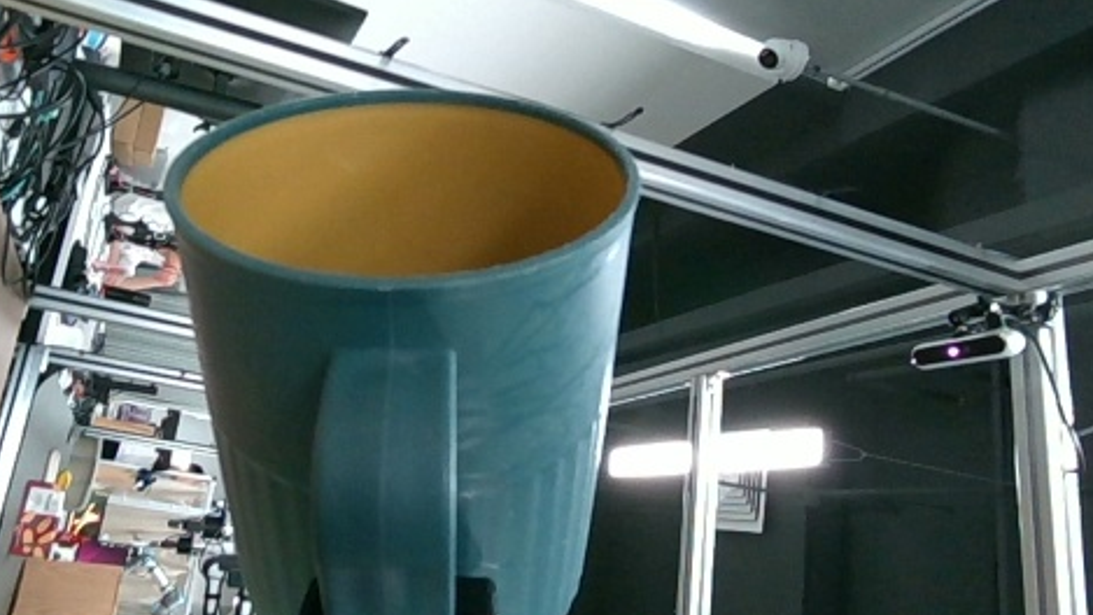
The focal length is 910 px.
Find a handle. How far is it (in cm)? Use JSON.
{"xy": [385, 434], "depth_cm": 10.9}
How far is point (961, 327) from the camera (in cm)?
97.0
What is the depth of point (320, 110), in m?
0.169
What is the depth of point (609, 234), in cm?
12.6
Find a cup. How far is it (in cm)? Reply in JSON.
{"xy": [406, 255], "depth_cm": 18.6}
